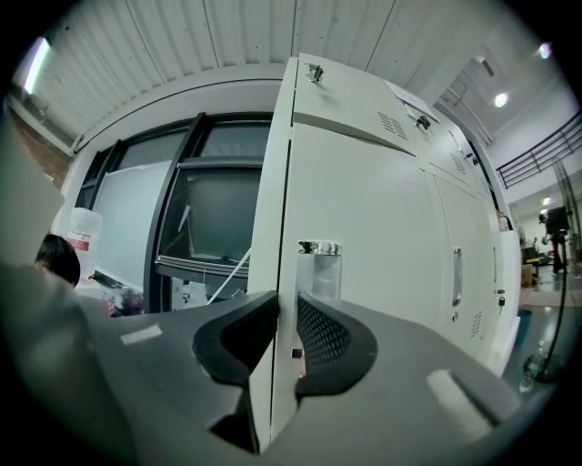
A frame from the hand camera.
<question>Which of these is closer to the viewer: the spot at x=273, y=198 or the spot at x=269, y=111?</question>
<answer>The spot at x=273, y=198.</answer>
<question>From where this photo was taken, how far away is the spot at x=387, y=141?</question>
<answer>7.4 in.</answer>
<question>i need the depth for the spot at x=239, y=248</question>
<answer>38.8 in.</answer>
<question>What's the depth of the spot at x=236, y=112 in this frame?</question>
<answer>43.3 in.</answer>
